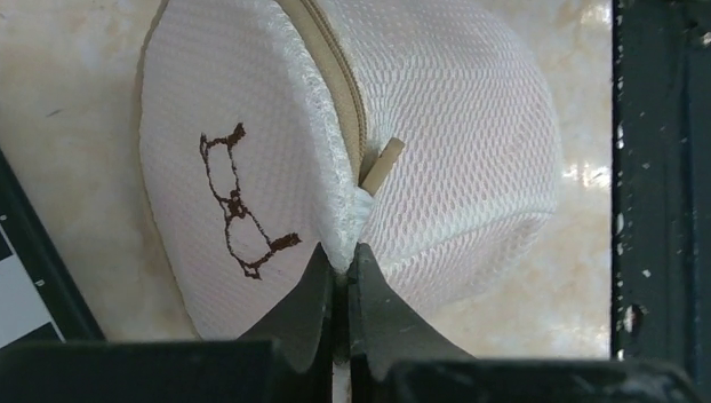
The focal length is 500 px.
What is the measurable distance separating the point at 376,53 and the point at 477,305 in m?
0.201

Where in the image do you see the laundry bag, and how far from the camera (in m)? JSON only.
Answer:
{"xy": [242, 136], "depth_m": 0.143}

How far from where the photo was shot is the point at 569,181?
0.347 metres

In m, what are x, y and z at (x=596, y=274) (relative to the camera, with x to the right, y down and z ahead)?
(0.165, 0.050, 0.342)

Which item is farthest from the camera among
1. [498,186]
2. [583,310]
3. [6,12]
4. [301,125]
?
[583,310]

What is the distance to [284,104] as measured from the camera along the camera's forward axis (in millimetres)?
125

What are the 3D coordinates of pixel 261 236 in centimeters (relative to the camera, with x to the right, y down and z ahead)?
(-2.8, 1.0, 14.8)

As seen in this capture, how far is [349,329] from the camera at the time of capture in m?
0.085

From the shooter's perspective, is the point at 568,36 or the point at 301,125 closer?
the point at 301,125

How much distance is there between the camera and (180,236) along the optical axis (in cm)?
19.9

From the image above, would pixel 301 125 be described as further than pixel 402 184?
No

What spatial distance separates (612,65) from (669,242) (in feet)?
0.451

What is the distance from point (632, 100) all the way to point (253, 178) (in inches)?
13.24

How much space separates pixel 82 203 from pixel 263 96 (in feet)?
0.577

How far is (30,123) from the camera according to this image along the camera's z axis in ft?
0.837

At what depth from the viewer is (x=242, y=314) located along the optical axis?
172 mm

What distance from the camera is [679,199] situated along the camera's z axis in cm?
36.8

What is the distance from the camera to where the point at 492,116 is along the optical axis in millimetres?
206
